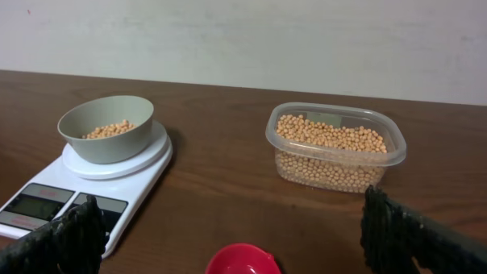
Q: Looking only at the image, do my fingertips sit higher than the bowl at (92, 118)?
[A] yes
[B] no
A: B
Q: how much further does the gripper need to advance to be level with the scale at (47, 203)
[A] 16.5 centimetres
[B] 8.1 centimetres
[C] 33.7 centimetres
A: A
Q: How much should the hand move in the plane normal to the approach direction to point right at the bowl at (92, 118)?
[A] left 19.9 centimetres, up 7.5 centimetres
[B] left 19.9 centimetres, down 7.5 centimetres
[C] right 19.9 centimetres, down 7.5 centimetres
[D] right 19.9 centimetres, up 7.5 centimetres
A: B
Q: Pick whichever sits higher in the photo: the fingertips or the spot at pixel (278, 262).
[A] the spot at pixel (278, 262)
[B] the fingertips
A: B
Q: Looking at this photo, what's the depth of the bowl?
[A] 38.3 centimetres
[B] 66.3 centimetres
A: A
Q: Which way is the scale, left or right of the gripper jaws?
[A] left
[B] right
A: A
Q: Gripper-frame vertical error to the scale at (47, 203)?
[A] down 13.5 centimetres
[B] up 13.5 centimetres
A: A
